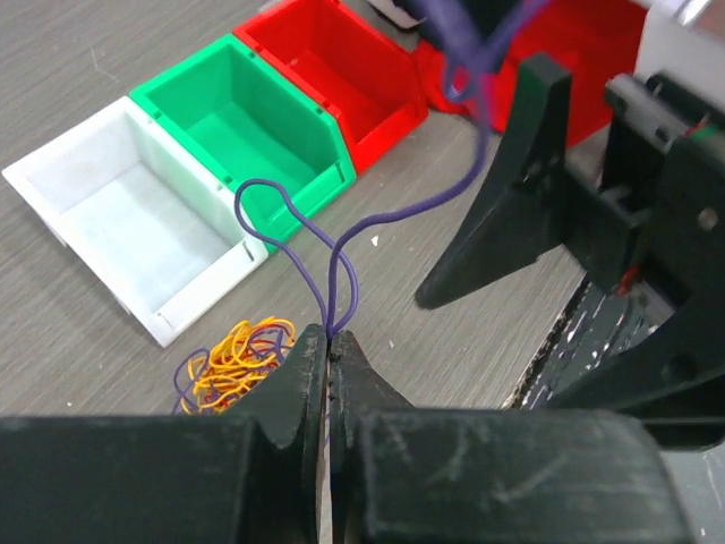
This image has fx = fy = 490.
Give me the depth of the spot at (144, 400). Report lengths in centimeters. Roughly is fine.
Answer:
About 39 centimeters
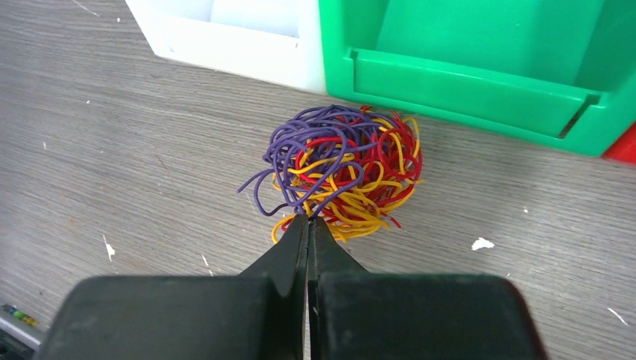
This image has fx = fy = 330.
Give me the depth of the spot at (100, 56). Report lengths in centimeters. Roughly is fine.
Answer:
About 27 centimeters
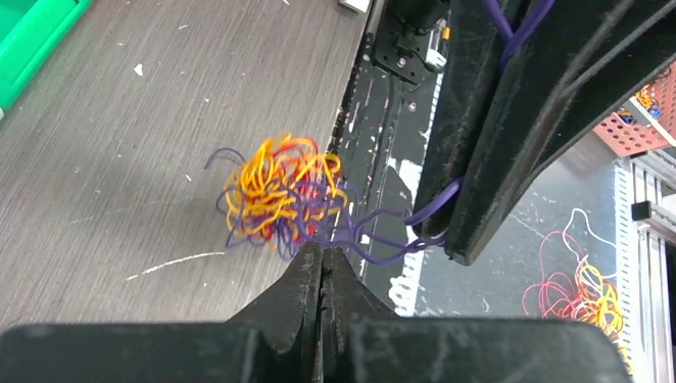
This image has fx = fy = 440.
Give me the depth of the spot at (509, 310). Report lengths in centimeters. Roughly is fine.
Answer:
About 52 centimeters
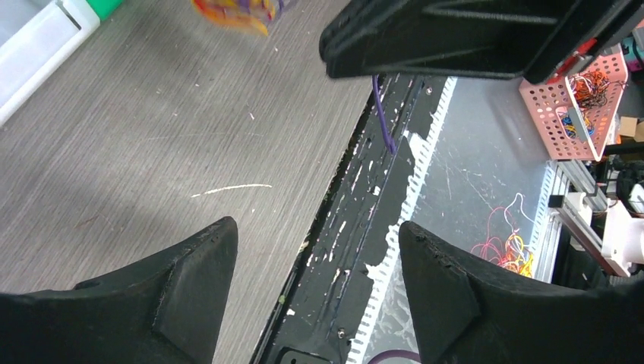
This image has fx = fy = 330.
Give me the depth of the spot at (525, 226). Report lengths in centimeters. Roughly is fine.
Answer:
About 63 centimeters
